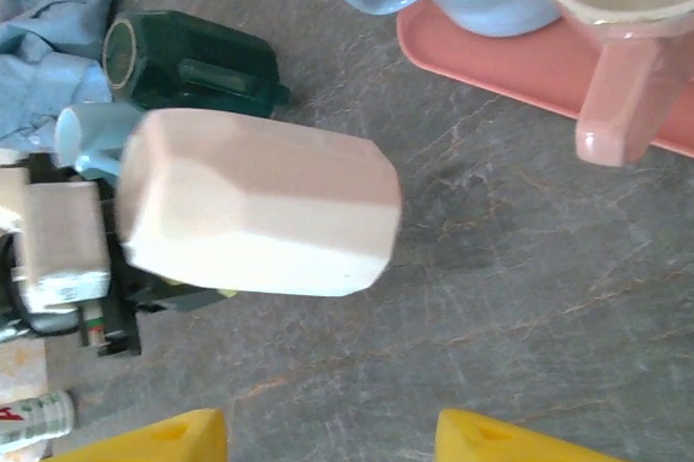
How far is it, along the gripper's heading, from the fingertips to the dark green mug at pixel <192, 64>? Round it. roughly 28 centimeters
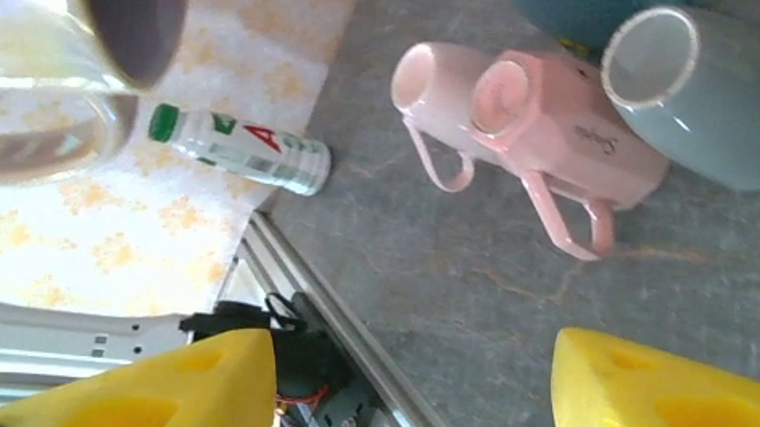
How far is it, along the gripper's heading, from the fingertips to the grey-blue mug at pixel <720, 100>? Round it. roughly 19 centimeters
